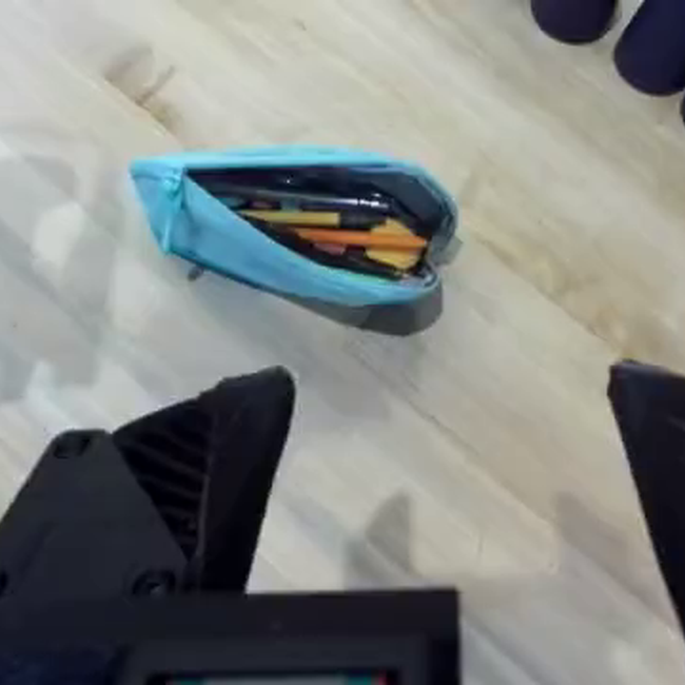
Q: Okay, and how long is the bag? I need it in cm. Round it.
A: 22 cm
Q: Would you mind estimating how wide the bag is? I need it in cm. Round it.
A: 10 cm
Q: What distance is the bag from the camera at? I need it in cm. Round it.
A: 45 cm
